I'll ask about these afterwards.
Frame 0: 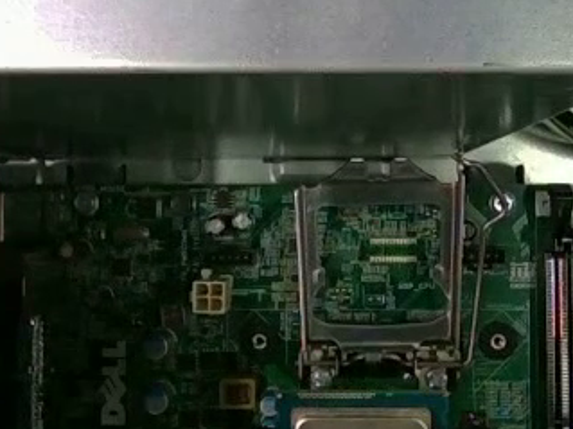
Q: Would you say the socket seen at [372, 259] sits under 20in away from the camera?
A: Yes
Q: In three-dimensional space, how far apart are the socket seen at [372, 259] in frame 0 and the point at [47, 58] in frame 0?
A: 6.0in
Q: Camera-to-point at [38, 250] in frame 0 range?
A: 8.9in
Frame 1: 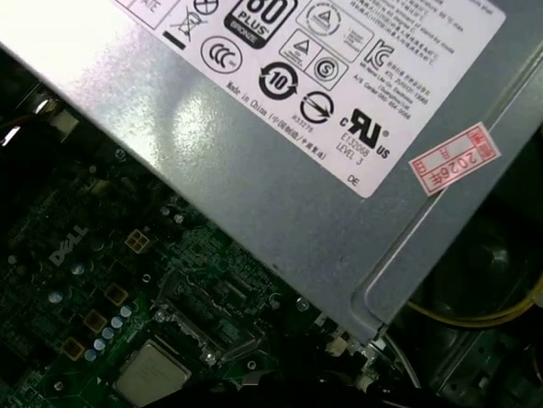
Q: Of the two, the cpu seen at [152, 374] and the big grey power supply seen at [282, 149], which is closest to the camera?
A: The big grey power supply
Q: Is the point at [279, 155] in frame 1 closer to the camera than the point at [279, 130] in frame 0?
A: Yes
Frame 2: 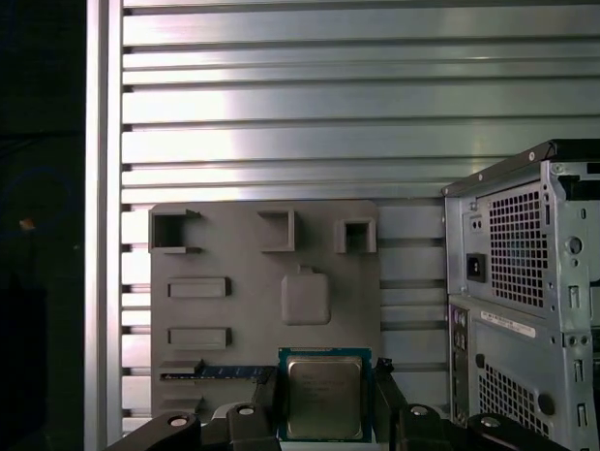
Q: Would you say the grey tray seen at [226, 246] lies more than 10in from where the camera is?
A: Yes
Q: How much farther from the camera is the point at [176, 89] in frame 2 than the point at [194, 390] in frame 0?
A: 6.3in
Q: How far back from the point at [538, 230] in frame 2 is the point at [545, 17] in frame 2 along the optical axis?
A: 5.5in
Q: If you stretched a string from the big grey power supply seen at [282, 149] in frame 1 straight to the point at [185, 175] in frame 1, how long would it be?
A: 0.7in
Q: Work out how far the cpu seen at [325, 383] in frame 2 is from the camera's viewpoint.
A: 5.9in
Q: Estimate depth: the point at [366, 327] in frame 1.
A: 2.4in
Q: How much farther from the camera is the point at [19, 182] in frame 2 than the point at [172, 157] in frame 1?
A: 47.1in
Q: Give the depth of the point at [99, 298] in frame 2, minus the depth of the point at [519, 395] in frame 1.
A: 6.9in
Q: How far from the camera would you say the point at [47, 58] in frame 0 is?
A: 3.5in
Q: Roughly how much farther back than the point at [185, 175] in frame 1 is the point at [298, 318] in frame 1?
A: 5.4in
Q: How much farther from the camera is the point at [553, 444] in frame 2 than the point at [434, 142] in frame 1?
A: 1.2in
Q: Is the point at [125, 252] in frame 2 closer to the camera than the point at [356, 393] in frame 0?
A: No
